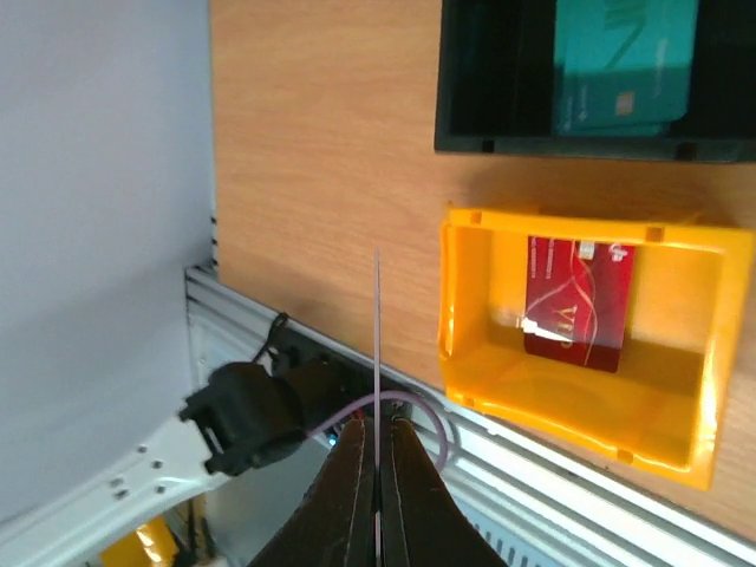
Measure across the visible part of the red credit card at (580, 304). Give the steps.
Actual span ≈ 6.3 cm
Edges: (525, 300), (626, 308)
Apparent span = √((626 − 525)² + (308 − 300)²) = 101 px
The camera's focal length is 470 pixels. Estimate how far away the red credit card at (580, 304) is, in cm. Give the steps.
Depth = focal length × actual span / apparent span = 470 × 6.3 / 101 = 29.3 cm
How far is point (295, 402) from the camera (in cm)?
41.2
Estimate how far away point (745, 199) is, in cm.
23.7
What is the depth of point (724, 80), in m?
0.229
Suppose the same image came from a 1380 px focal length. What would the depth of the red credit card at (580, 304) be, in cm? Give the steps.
Depth = focal length × actual span / apparent span = 1380 × 6.3 / 101 = 86.1 cm
